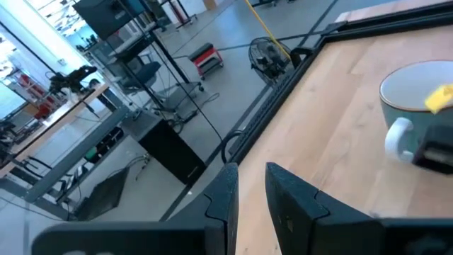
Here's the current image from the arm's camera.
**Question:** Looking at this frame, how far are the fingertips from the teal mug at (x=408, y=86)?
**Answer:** Estimated at 29.0 cm.

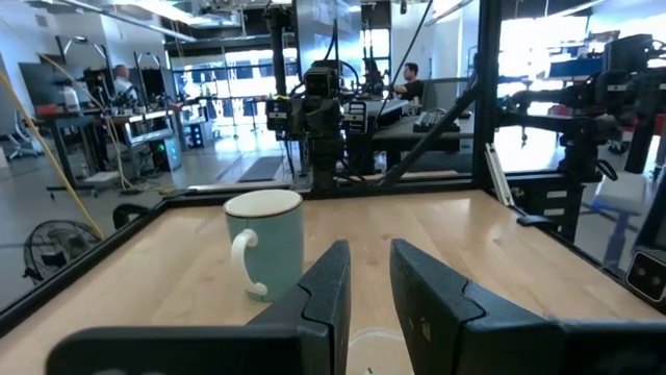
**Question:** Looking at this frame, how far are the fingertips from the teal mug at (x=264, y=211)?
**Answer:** Estimated at 28.0 cm.

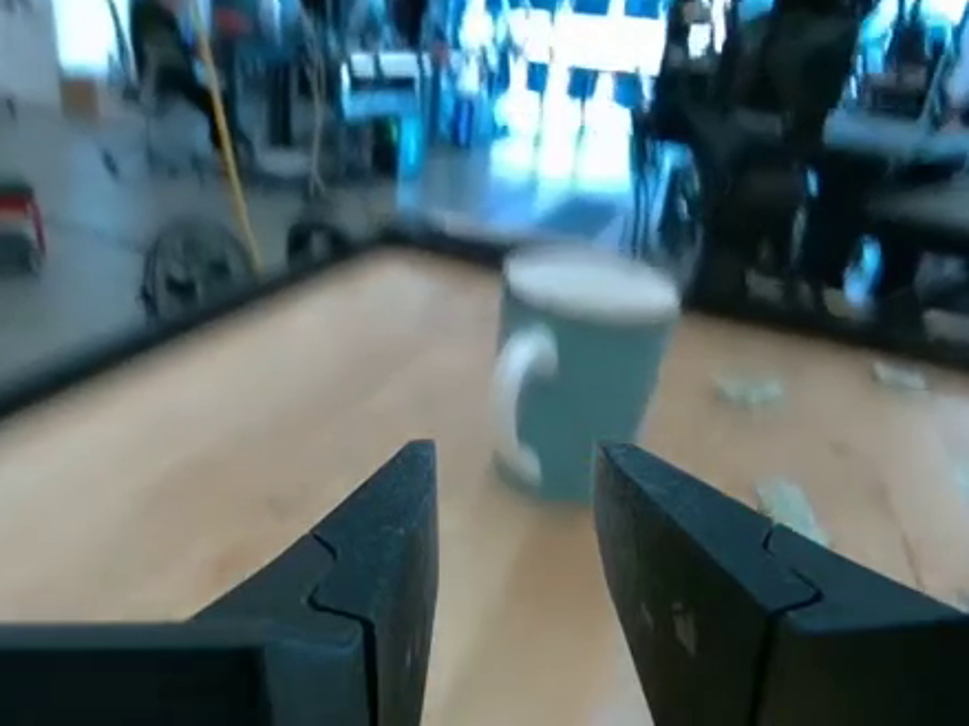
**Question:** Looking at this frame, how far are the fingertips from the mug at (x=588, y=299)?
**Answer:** Estimated at 25.7 cm.

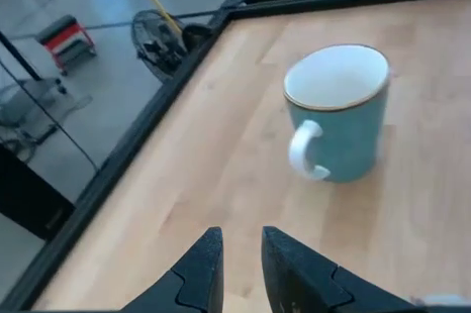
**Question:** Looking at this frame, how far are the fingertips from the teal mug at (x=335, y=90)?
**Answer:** Estimated at 22.7 cm.

